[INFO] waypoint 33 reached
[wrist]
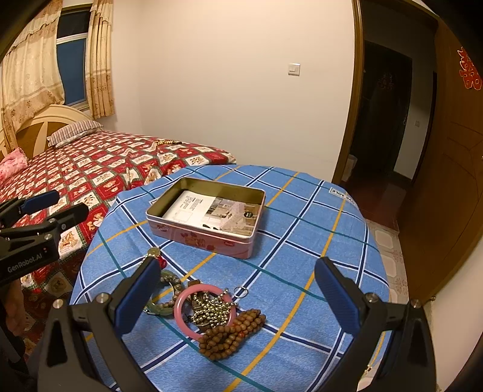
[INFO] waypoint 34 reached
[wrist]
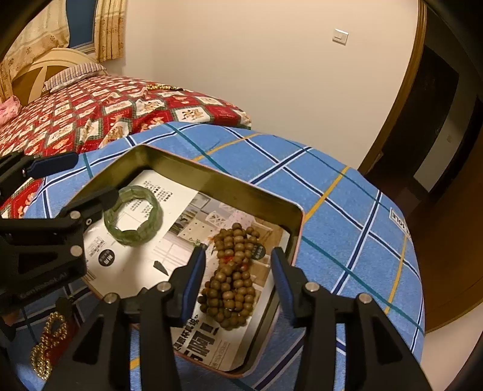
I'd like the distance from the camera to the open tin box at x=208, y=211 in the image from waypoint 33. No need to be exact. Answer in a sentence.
The camera depth at the open tin box at x=208, y=211 in the image from waypoint 33 is 15 inches.
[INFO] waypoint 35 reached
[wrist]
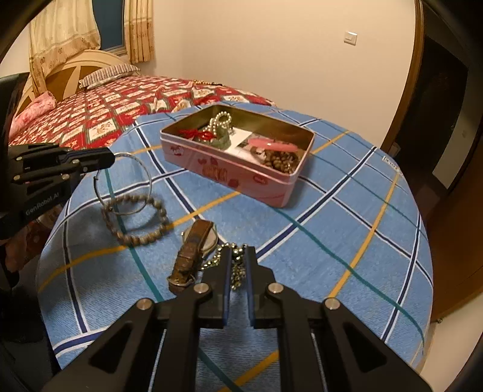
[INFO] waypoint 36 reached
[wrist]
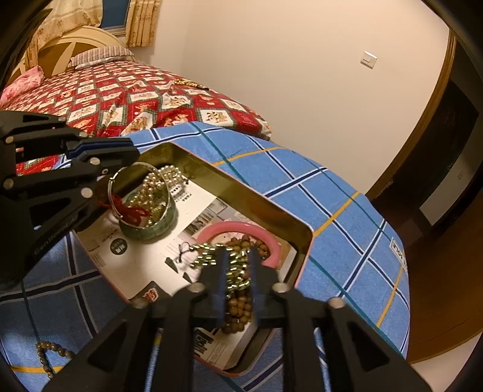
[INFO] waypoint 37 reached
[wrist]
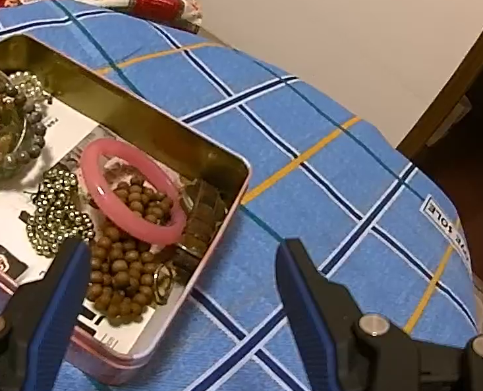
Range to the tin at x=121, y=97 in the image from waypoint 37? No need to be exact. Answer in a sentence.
The estimated depth of the tin at x=121, y=97 in the image from waypoint 37 from the camera is 10 inches.
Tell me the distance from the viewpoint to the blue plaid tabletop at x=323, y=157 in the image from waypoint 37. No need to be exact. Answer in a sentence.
The image puts the blue plaid tabletop at x=323, y=157 in the image from waypoint 37 at a depth of 14 inches.
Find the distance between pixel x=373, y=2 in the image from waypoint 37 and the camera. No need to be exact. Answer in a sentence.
The distance from the camera to pixel x=373, y=2 in the image from waypoint 37 is 44 inches.
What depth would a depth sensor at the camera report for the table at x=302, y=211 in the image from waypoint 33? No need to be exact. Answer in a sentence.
The distance between the lens and the table at x=302, y=211 in the image from waypoint 33 is 15 inches.
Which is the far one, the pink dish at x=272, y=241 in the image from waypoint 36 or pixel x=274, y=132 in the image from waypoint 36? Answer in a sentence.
Comparing how far the pink dish at x=272, y=241 in the image from waypoint 36 and pixel x=274, y=132 in the image from waypoint 36 are from the camera, the farther is pixel x=274, y=132 in the image from waypoint 36.
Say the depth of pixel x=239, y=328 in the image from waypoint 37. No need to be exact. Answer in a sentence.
The camera sees pixel x=239, y=328 in the image from waypoint 37 at a depth of 9 inches.
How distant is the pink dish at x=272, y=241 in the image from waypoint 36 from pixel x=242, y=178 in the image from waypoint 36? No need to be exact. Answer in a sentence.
The distance separating pixel x=242, y=178 in the image from waypoint 36 and the pink dish at x=272, y=241 in the image from waypoint 36 is roughly 4 inches.
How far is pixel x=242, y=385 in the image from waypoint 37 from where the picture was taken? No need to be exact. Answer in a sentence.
Looking through the camera, pixel x=242, y=385 in the image from waypoint 37 is about 8 inches away.
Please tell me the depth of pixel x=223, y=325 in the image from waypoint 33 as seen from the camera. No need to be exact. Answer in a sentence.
Measured from the camera, pixel x=223, y=325 in the image from waypoint 33 is 8 inches away.
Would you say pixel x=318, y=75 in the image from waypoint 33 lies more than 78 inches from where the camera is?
nope
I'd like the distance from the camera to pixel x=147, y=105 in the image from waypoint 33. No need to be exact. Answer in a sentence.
From the lens, pixel x=147, y=105 in the image from waypoint 33 is about 76 inches away.
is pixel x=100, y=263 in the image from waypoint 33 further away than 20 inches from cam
nope
